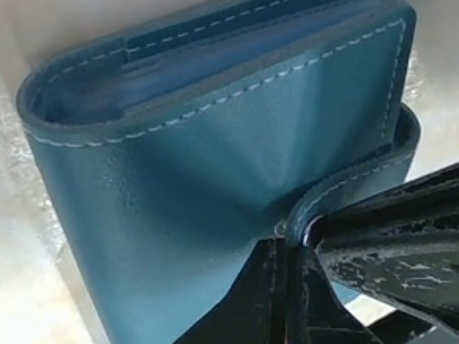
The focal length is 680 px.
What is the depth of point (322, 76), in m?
0.12
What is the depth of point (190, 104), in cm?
11.0
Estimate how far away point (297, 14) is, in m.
0.13
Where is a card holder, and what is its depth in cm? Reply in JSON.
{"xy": [220, 123], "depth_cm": 11.6}
